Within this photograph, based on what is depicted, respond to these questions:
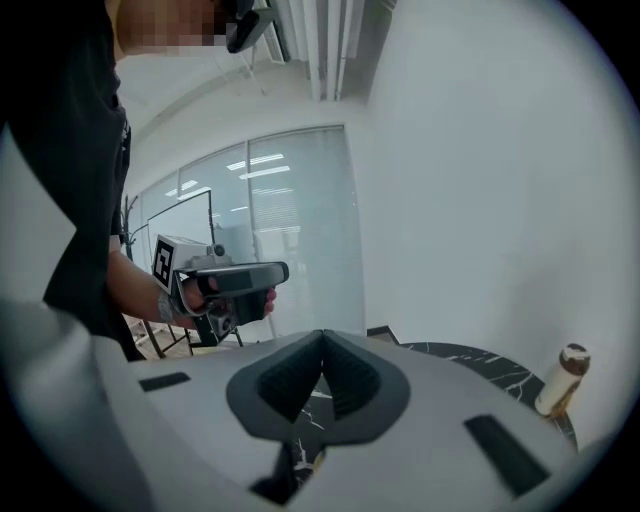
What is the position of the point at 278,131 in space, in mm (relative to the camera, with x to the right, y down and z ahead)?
(-483, -1396, 1362)

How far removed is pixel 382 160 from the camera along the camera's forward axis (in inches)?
49.82

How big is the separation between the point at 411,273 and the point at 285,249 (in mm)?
1199

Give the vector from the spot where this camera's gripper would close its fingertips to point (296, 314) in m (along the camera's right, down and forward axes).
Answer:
(-0.289, 0.622, 1.577)

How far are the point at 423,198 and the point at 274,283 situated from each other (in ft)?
3.277

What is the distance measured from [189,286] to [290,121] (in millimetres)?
1971

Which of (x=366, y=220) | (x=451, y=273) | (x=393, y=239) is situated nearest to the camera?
(x=451, y=273)

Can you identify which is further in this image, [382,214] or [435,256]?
[382,214]

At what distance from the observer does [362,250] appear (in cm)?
154.4

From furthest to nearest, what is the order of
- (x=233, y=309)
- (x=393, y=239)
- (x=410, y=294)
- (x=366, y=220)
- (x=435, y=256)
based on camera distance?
(x=366, y=220) > (x=393, y=239) > (x=410, y=294) > (x=435, y=256) > (x=233, y=309)

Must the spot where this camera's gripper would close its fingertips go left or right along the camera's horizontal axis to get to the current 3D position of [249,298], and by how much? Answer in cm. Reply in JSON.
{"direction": "left", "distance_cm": 9.5}

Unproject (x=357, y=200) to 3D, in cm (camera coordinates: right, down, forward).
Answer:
(36.2, -57.3, 146.1)

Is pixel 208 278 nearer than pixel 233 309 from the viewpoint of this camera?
Yes

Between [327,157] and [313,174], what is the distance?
24.2 centimetres

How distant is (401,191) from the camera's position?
3.423ft

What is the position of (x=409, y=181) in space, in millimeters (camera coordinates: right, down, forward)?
(614, -528, 907)

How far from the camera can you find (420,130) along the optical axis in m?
0.639

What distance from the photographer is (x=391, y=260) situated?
4.617 feet

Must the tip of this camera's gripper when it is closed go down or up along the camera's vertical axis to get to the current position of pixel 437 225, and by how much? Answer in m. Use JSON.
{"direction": "up", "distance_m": 0.226}

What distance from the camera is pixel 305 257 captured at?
1573 millimetres

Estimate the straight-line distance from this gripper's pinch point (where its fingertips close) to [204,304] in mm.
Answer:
160

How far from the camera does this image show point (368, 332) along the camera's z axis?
5.629 ft

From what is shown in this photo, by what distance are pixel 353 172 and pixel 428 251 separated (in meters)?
1.084

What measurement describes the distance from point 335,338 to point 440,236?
88.6 cm

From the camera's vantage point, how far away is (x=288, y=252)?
1565mm

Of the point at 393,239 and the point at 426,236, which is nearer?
the point at 426,236

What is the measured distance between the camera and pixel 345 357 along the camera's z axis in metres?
0.078
